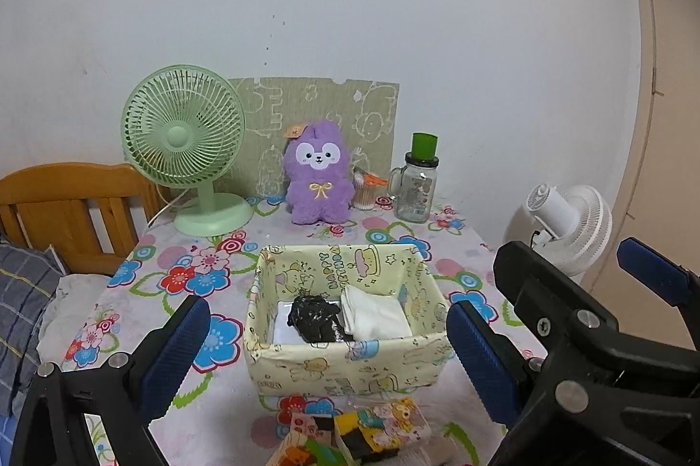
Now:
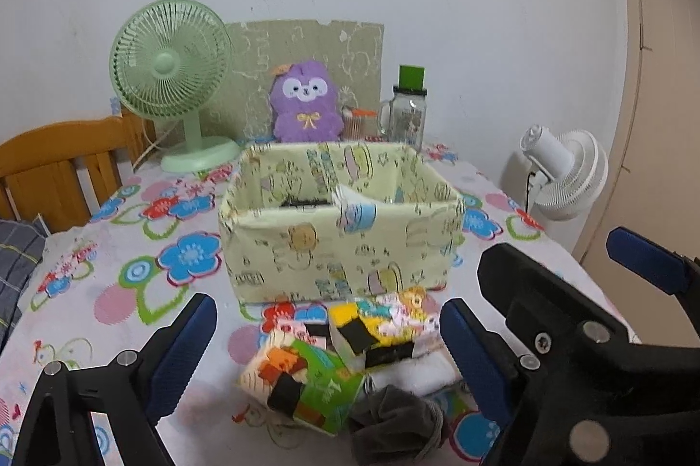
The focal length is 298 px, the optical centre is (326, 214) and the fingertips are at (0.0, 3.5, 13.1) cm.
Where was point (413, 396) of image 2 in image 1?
out of view
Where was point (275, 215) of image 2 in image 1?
[293, 351]
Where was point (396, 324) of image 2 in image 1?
[387, 433]
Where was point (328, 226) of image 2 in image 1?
[338, 358]
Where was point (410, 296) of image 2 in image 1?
[401, 409]
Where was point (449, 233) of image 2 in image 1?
[441, 353]
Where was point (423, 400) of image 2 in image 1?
out of view
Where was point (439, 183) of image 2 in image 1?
[439, 302]
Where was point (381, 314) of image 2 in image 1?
[376, 425]
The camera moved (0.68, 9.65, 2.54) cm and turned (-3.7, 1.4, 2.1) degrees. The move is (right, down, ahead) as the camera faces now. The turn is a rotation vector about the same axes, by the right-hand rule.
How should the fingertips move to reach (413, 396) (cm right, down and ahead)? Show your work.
Same point in image 1: out of view, so can't triangulate
Depth by eye ≈ 13.5 cm
Right of the camera ≈ 4.8 cm
Down from the camera ≈ 9.9 cm
From the fingertips = (right, down, depth) - fingertips = (4.8, 9.9, 13.5) - (0.0, 3.5, 13.1) = (4.8, 6.4, 0.4) cm
Between the fingers? no
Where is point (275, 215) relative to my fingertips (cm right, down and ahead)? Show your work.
Same point in image 1: (293, 351)
Lens distortion: too large to triangulate
Depth by eye ≈ 20.2 cm
Right of the camera = (x - centre x) * depth / focal length = (275 - 326) * 20.2 / 298 = -3.5 cm
Down from the camera = (y - centre y) * depth / focal length = (215 - 214) * 20.2 / 298 = 0.1 cm
From the fingertips = (right, down, depth) - fingertips = (-3.5, 0.1, 20.2) - (0.0, 3.5, 13.1) = (-3.5, -3.4, 7.1) cm
Between the fingers? no
